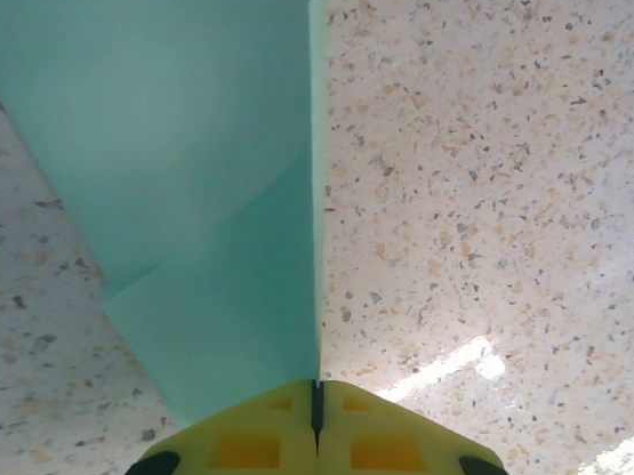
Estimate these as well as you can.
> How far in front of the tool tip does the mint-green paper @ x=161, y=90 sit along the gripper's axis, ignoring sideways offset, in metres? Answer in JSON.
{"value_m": 0.053}
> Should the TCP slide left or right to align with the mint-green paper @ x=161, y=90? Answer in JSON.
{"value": "left"}
